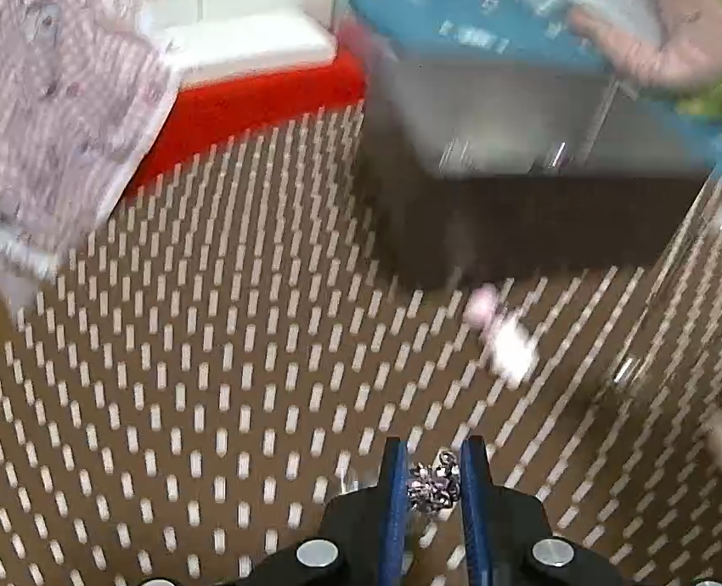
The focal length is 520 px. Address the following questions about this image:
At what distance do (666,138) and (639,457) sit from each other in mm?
158

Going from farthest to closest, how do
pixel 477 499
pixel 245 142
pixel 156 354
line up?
pixel 245 142 > pixel 156 354 > pixel 477 499

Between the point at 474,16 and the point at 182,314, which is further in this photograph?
the point at 474,16

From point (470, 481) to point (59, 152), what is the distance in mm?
960

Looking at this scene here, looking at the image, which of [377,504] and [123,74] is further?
[123,74]

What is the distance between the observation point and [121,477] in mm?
155

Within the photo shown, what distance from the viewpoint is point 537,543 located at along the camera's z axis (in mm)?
75

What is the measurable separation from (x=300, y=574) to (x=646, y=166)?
0.633 feet

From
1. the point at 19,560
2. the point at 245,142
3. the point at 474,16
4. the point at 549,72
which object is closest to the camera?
the point at 19,560

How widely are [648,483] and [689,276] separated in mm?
134

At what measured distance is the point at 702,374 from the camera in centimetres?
19.9

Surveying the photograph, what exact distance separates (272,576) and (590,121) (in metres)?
0.288

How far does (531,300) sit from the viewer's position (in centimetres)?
22.1

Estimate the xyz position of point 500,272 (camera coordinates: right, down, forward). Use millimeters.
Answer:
(59, -9, 216)

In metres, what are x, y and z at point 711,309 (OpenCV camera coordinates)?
(0.181, 0.007, 0.227)

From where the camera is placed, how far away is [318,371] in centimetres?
19.0

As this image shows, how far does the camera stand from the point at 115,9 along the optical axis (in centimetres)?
88.6

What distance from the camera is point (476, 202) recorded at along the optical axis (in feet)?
0.595

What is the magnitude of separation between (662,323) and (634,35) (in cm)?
125.5

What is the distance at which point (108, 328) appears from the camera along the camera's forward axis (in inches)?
7.66

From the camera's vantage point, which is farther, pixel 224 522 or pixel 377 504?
pixel 224 522

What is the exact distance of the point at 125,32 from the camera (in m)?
0.922

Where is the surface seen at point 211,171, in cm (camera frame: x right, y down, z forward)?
(-8.0, -6.4, 26.4)
